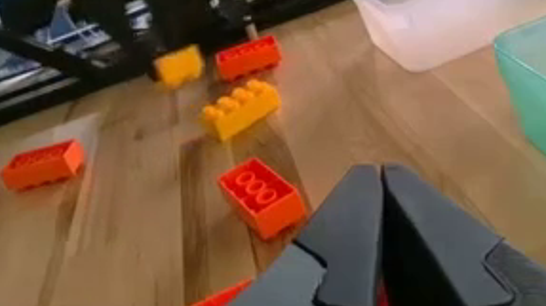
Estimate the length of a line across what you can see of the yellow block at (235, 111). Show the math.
Actual span ≈ 6.9 cm
Edges: (207, 129), (275, 87)
Span in the image = √((275 - 207)² + (129 - 87)²) = 80 px
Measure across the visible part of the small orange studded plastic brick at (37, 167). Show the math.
Actual span ≈ 7.1 cm
Edges: (3, 177), (82, 156)
Span in the image = √((82 - 3)² + (177 - 156)²) = 82 px
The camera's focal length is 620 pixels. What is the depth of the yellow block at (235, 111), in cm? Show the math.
Distance from the camera = focal length · actual span / span in the image = 620 · 6.9 / 80 = 53.5 cm
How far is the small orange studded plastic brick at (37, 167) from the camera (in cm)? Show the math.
Distance from the camera = focal length · actual span / span in the image = 620 · 7.1 / 82 = 53.7 cm
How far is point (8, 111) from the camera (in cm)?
72.5
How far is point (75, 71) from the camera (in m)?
0.723
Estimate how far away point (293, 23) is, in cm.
74.9
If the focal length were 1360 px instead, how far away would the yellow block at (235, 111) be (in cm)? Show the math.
Distance from the camera = focal length · actual span / span in the image = 1360 · 6.9 / 80 = 117.3 cm
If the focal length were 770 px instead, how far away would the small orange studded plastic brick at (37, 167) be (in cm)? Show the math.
Distance from the camera = focal length · actual span / span in the image = 770 · 7.1 / 82 = 66.7 cm
